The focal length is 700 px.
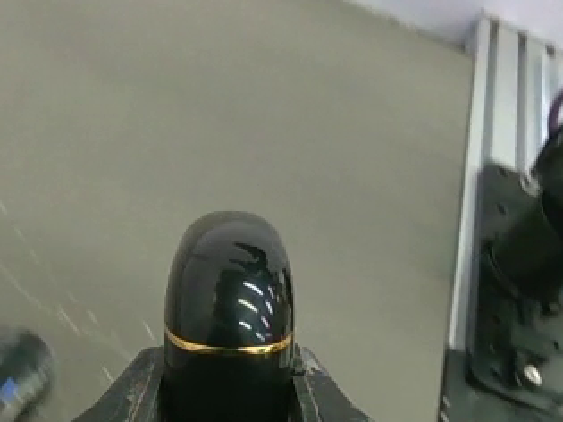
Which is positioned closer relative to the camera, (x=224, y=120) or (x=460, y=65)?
(x=224, y=120)

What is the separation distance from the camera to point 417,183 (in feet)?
1.695

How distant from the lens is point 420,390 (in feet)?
1.313

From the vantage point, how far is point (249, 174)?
0.460 metres

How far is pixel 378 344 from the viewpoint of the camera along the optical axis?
1.345ft

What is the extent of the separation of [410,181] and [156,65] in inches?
7.80

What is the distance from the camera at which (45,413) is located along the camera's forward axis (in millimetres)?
311

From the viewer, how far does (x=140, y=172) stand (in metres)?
0.427

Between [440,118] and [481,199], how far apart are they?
9.3 centimetres

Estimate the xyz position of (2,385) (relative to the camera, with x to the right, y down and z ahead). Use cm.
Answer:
(-12.1, 7.5, 28.8)

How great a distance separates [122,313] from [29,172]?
10.4 cm

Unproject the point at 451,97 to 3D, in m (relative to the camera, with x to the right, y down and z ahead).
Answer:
(0.139, -0.093, 0.603)

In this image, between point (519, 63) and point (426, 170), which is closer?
point (426, 170)

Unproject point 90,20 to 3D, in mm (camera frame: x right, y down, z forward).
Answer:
(-136, -135, 500)

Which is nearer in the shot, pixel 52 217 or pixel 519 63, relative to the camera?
pixel 52 217

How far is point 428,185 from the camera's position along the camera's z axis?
51.9 centimetres

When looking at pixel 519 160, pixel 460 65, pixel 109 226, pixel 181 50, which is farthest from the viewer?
pixel 460 65

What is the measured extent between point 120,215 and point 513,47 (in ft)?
1.479

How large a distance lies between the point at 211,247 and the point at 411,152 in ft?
1.413

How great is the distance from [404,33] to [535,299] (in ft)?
0.949

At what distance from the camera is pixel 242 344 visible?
11.2 centimetres

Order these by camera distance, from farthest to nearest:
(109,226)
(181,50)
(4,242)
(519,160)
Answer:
(519,160) > (181,50) > (109,226) > (4,242)

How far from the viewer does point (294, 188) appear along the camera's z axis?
18.36 inches
